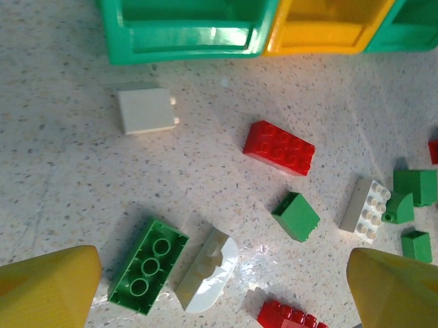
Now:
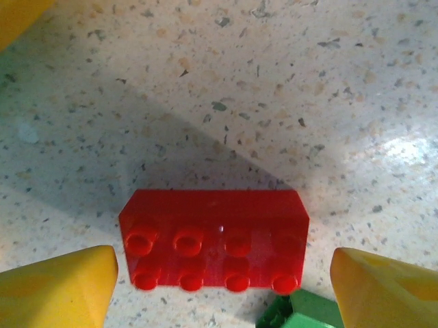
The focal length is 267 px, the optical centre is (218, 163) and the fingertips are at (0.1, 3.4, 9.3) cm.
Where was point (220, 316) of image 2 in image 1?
[258, 204]
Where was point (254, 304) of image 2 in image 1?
[274, 200]
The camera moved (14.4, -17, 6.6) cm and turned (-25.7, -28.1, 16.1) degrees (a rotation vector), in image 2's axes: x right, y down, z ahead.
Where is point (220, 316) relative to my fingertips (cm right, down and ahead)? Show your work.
Same point in image 1: (258, 204)
Lens distortion: small
With the camera's turn undone = (258, 204) rotated by (25.7, 28.1, -16.1) degrees = (417, 35)
Parallax in y = 35 - 316 = -281 px
Pixels from centre = 35 - 163 = -128 px
Depth = (focal length · move down - pixels from centre · move ahead) / parallax = (267 · (-17) - (-128) · 6.6) / (-281) = (-4539 - (-844.8)) / (-281) = -3694.2 / (-281) = 13.1 cm
Right of the camera = (x - centre x) · depth / focal length = (220 - 218) · 13.1 / 267 = 0.1 cm
Down from the camera = (y - centre y) · depth / focal length = (316 - 163) · 13.1 / 267 = 7.5 cm
Offset = (right, down, depth) - fingertips = (0.1, 7.5, 13.1) - (0.1, 3.4, 9.3) = (0.0, 4.1, 3.8) cm
Would the fingertips close on that exact spot? no
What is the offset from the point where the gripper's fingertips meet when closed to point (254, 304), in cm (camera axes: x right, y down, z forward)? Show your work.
Same point in image 1: (274, 200)
Lens distortion: small
With the camera's turn undone = (274, 200) rotated by (25.7, 28.1, -16.1) degrees = (444, 21)
Parallax in y = 21 - 304 = -283 px
Pixels from centre = 21 - 163 = -142 px
Depth = (focal length · move down - pixels from centre · move ahead) / parallax = (267 · (-17) - (-142) · 6.6) / (-283) = (-4539 - (-937.2)) / (-283) = -3601.8 / (-283) = 12.7 cm
Right of the camera = (x - centre x) · depth / focal length = (254 - 218) · 12.7 / 267 = 1.7 cm
Down from the camera = (y - centre y) · depth / focal length = (304 - 163) · 12.7 / 267 = 6.7 cm
Offset = (right, down, depth) - fingertips = (1.7, 6.7, 12.7) - (0.1, 3.4, 9.3) = (1.6, 3.3, 3.4) cm
Would the fingertips close on that exact spot? no
